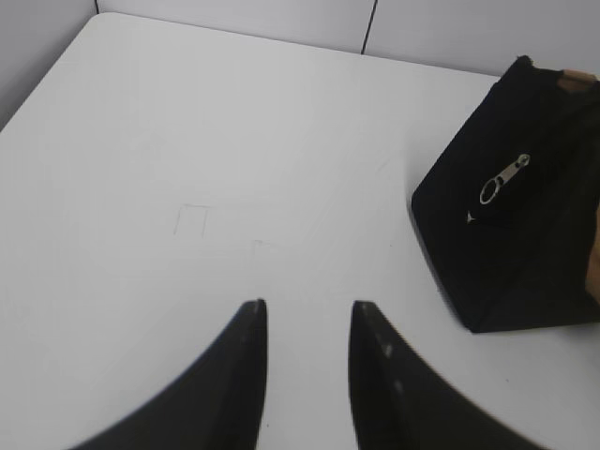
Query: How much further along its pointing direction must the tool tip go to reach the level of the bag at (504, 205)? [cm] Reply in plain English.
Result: To be level with the bag at (504, 205), the gripper must still advance 23.6 centimeters.
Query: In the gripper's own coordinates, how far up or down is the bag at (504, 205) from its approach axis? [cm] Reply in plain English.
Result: The TCP, moving up or down in gripper coordinates to center on the bag at (504, 205), needs to go 4.8 centimeters down.
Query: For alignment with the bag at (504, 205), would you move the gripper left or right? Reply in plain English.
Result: In this image, the bag at (504, 205) sits on the gripper's right.
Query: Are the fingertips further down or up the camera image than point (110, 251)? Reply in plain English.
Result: In the camera image, the fingertips appear further down.
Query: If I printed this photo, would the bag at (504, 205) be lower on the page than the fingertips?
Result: No.
